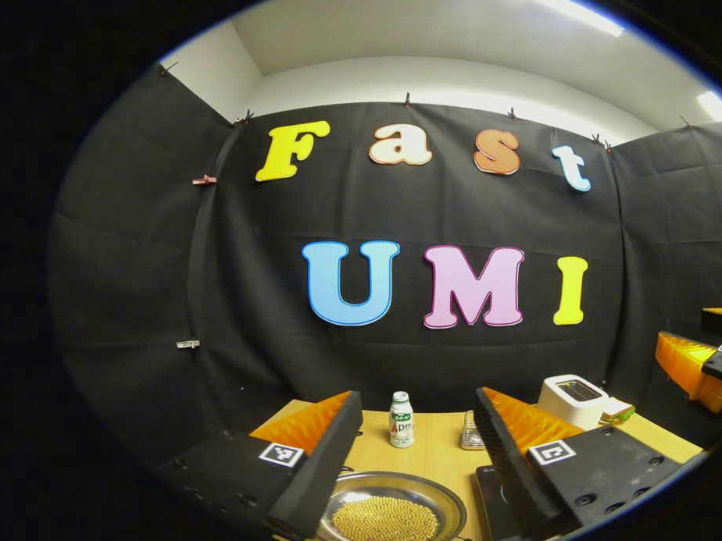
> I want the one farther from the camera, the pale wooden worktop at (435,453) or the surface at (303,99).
The surface at (303,99) is more distant.
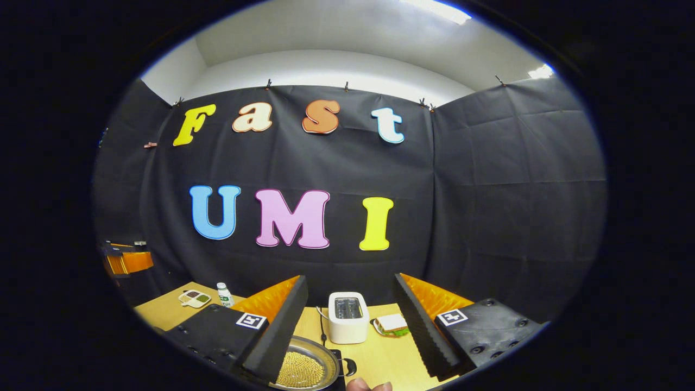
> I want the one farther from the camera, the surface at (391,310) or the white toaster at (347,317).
The surface at (391,310) is more distant.
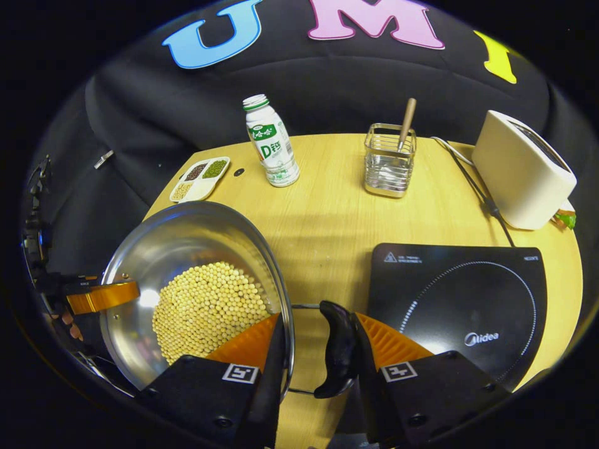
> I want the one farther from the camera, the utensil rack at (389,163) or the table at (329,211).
The table is more distant.
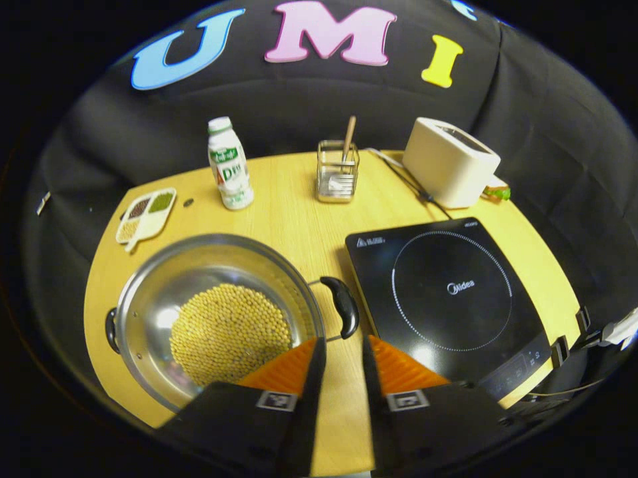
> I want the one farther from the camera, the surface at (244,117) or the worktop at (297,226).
The surface at (244,117) is more distant.
